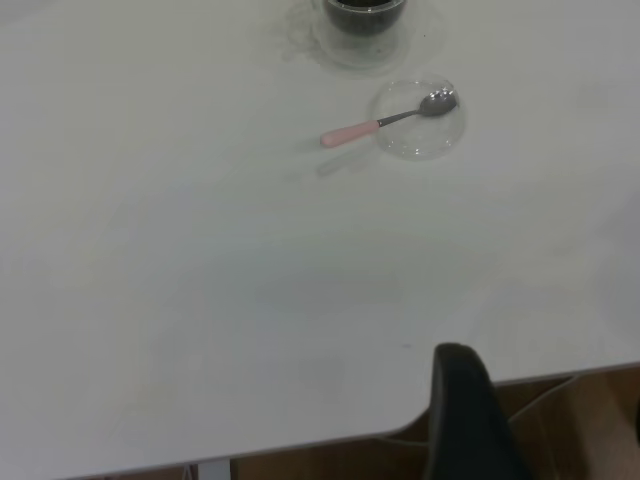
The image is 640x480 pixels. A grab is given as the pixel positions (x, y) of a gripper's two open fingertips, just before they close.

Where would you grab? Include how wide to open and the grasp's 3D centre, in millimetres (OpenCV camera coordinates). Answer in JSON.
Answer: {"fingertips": [[328, 129], [373, 164]], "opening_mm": 54, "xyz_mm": [21, -89, 540]}

